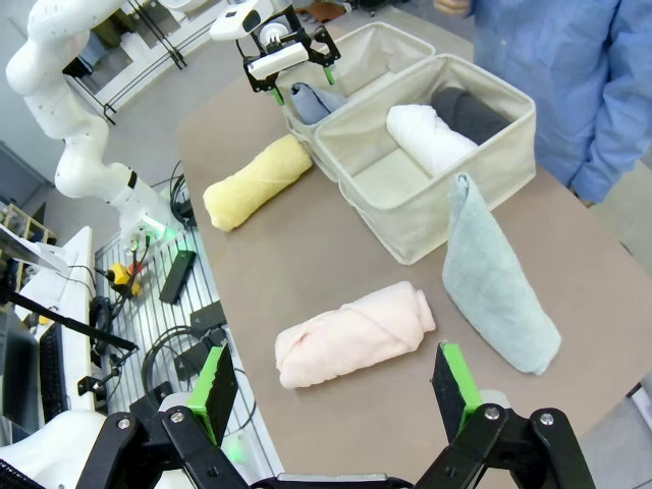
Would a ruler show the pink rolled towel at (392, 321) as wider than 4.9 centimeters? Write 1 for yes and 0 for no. 1
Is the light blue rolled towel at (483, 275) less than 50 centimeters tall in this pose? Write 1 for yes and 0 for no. 1
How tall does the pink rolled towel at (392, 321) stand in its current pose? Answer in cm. It's 7.9 centimeters tall.
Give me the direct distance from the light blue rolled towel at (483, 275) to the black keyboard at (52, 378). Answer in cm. Roughly 115.7 centimeters in a straight line.
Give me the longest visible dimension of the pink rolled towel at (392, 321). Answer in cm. close to 21.2 centimeters
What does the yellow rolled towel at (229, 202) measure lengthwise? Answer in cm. It's about 21.2 centimeters long.
